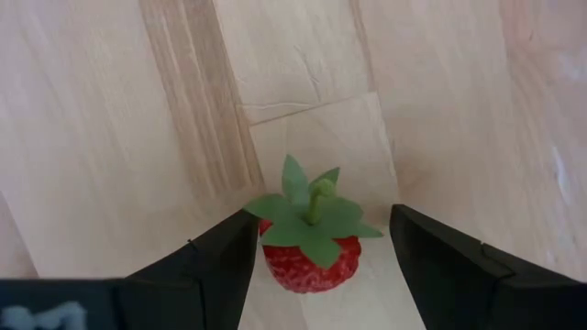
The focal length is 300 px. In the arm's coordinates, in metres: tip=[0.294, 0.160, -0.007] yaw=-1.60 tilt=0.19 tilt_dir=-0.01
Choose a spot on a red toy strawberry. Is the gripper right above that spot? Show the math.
Red toy strawberry: pixel (313, 228)
Where the gripper would land: (323, 216)
Error right in the image ≈ -0.004 m
Error up in the image ≈ 0.003 m
Image right, in the arm's axes = (cos(yaw), sin(yaw)) = (cos(-1.60), sin(-1.60)) = (-0.029, -1.000)
Image up, in the arm's axes = (-sin(yaw), cos(yaw)) = (1.000, -0.029)
Move = error right * image right + error up * image up = -0.004 * (-0.029, -1.000) + 0.003 * (1.000, -0.029) = (0.003, 0.004) m
Goal = tip + move = (0.294, 0.160) + (0.003, 0.004) = (0.297, 0.164) m
Distance to move = sqrt(0.003^2 + 0.004^2) = 0.005 m
Lined up (within 0.02 m)? 0.005 < 0.02, so yes
